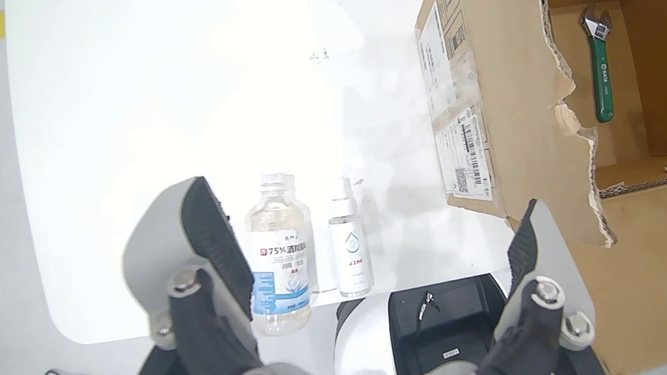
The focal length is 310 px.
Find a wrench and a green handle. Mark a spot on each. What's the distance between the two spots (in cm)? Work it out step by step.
Wrench: at (598, 28), depth ≈ 39.1 cm
Green handle: at (604, 102), depth ≈ 39.3 cm
Difference in the image plane ≈ 9.8 cm
Depth difference = 39.3 - 39.1 = 0.2 cm
Straight-line distance = √(difference in the image plane² + depth difference²) = √(9.8² + 0.2²) = 9.8 cm
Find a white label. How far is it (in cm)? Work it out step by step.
Pixel: (276, 256)
Opposite edges: (274, 232), (280, 313)
Span in the image = √((280 - 274)² + (313 - 232)²) = 81 px
True span ≈ 8.8 cm
Distance = focal length × true span / span in the image = 310 × 8.8 / 81 = 33.7 cm
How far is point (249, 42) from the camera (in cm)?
38.6
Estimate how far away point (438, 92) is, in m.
0.339
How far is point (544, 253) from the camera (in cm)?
9.8
